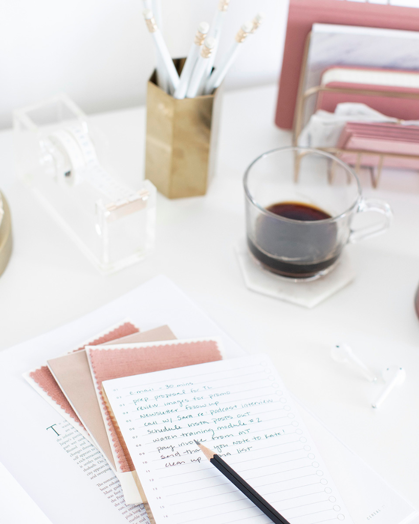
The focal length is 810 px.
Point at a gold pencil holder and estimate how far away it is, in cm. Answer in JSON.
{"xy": [180, 139], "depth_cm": 66.1}
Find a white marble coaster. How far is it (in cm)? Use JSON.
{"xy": [291, 286], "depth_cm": 63.7}
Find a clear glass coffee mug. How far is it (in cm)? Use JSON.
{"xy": [304, 211], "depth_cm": 64.7}
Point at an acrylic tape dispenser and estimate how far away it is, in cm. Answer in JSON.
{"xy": [84, 183], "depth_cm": 65.7}
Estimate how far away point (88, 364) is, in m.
0.554
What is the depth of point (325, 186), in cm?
68.9
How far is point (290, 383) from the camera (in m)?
0.572
